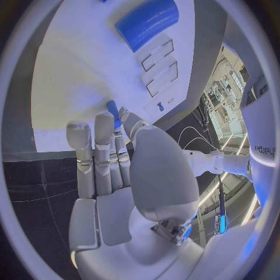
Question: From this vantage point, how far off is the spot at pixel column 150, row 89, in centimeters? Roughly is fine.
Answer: 13 centimeters

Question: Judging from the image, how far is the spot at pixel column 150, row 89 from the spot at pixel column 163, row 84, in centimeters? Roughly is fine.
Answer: 3 centimeters

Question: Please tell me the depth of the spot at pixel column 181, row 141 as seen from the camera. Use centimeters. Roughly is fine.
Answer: 65 centimeters

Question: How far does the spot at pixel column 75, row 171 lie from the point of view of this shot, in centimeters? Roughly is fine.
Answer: 55 centimeters

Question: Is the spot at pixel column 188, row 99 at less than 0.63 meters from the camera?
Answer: yes

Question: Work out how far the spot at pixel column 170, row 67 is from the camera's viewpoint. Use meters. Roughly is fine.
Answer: 0.11 meters

